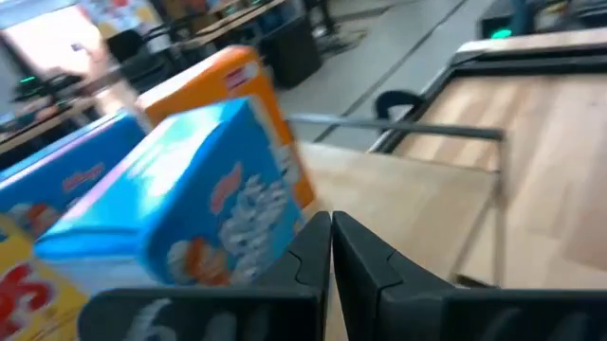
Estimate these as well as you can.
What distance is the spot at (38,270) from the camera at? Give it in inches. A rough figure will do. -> The spot at (38,270) sits about 6 inches away.
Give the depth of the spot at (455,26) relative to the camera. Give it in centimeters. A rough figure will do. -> Close to 339 centimeters.
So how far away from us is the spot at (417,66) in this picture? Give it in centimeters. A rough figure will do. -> Looks like 293 centimeters.
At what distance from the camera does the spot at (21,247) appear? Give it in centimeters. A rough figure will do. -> Somewhere near 15 centimeters.
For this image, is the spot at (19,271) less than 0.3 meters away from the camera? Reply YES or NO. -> YES
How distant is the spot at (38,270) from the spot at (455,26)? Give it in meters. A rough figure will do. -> Roughly 4.07 meters.
